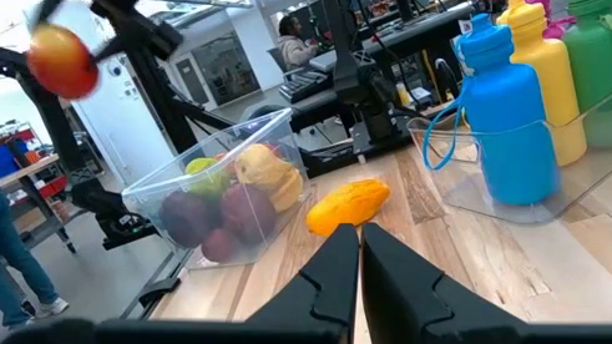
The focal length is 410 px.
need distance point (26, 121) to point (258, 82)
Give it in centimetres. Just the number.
274.3
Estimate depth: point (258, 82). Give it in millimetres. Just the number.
5356
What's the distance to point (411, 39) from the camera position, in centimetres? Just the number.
116.3
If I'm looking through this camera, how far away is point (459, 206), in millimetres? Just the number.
470
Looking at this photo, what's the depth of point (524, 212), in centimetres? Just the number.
40.2
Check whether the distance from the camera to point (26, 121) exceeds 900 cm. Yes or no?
No
